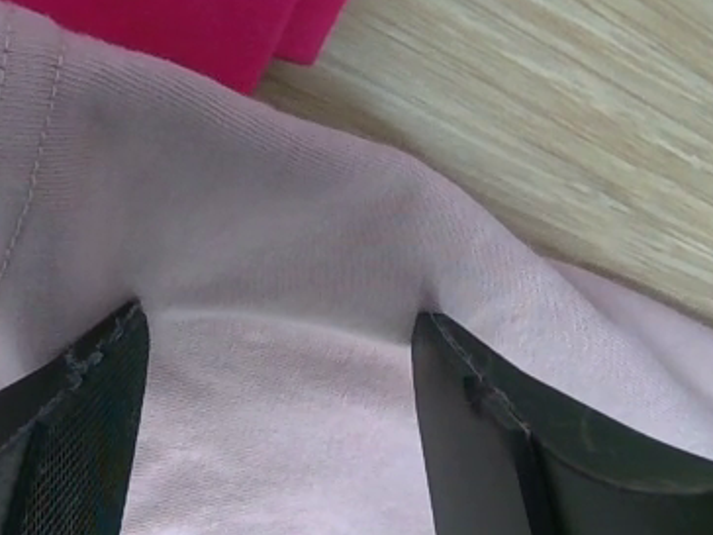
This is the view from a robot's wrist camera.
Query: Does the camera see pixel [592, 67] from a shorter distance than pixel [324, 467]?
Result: Yes
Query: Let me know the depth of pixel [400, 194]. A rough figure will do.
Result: ~143 millimetres
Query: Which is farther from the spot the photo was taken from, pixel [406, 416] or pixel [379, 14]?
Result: Pixel [406, 416]
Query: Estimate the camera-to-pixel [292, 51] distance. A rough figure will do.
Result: ~125 millimetres
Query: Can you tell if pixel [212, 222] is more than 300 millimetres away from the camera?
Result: No
